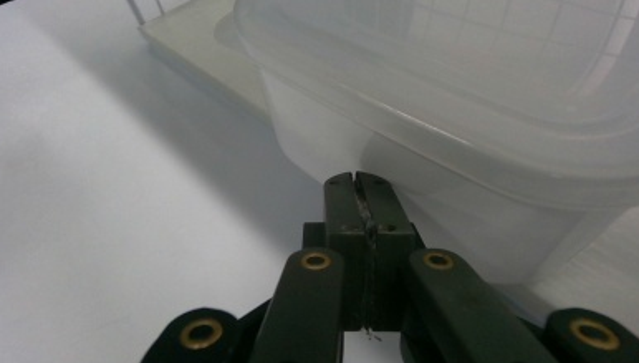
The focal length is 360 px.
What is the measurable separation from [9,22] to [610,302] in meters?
0.422

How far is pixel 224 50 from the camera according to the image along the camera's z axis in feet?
0.695

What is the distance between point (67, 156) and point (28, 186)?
23mm

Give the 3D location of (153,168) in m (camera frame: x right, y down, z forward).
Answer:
(-0.084, -0.007, 0.183)

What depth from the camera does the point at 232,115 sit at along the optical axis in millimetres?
200

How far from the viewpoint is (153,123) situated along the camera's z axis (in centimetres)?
20.3

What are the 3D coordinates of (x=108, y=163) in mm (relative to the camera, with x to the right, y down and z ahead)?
(-110, -10, 189)

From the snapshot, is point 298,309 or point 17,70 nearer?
point 298,309

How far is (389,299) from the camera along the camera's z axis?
2.98 inches

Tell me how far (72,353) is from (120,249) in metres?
0.042

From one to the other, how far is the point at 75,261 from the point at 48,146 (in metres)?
0.084

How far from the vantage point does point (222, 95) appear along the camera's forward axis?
0.211m

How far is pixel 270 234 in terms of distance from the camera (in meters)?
0.154

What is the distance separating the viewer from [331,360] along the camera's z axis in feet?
0.156

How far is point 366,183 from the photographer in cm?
9.8

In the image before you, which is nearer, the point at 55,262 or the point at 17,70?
the point at 55,262

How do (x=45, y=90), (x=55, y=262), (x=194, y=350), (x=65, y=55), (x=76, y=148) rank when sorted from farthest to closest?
1. (x=65, y=55)
2. (x=45, y=90)
3. (x=76, y=148)
4. (x=55, y=262)
5. (x=194, y=350)

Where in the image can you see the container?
(472, 108)
